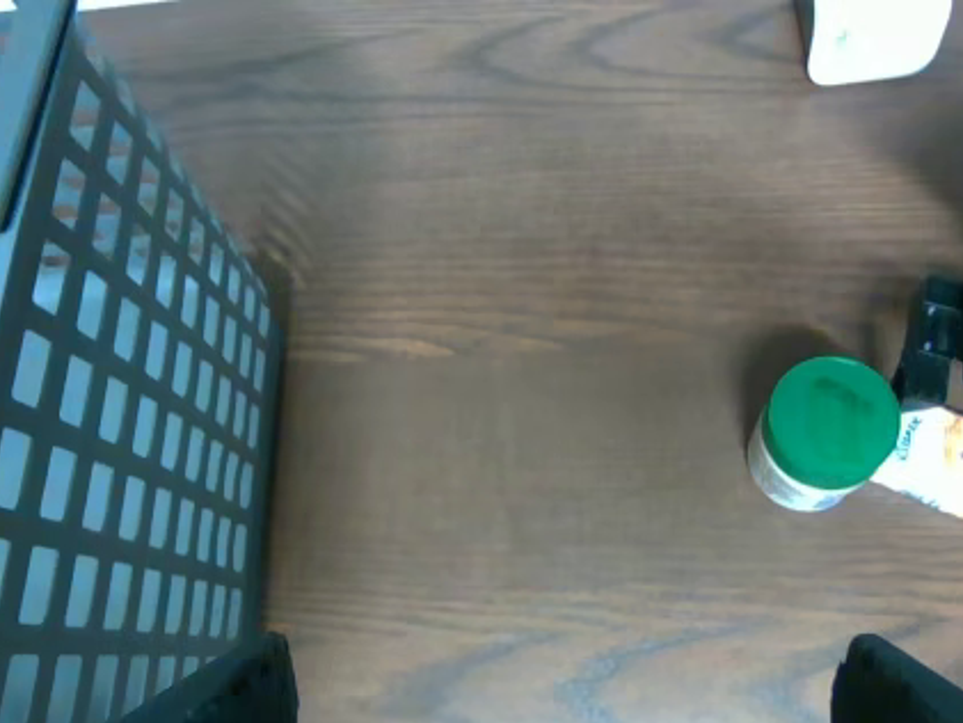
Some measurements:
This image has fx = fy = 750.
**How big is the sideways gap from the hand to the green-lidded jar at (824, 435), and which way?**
13.2 centimetres right.

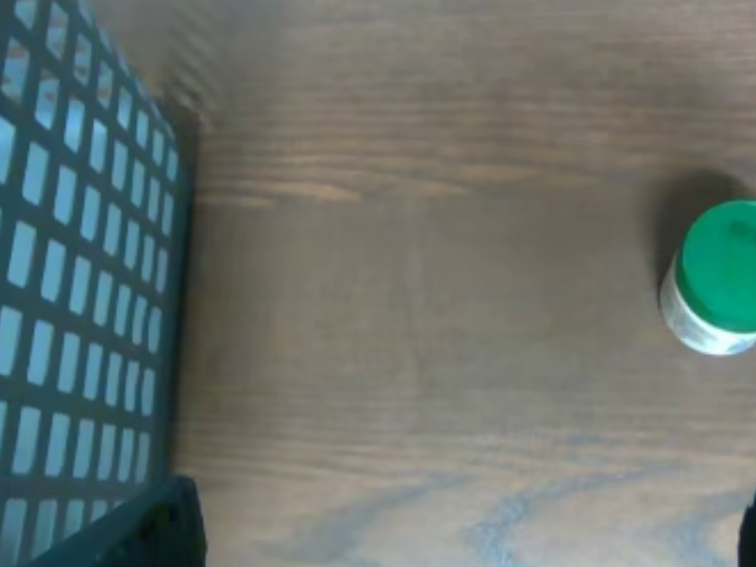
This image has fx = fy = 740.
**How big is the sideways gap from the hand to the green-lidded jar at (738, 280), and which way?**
13.5 centimetres right.

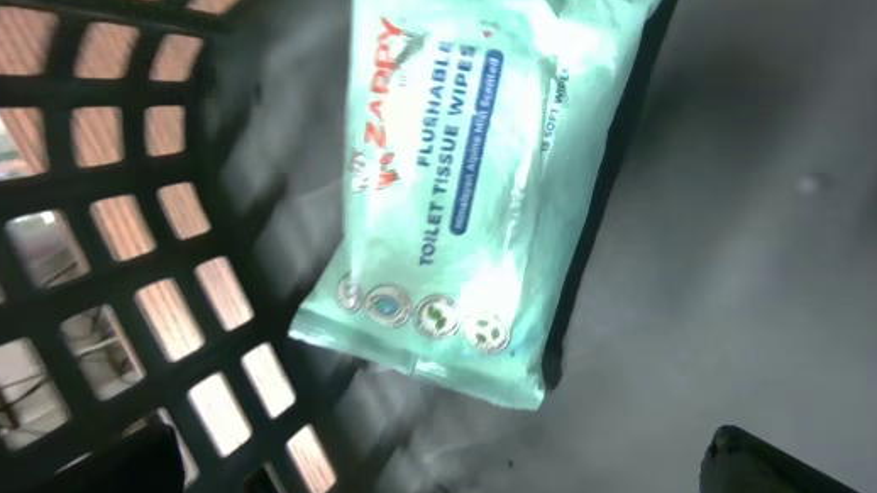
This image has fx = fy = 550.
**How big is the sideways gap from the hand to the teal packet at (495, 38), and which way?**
1.5 centimetres right.

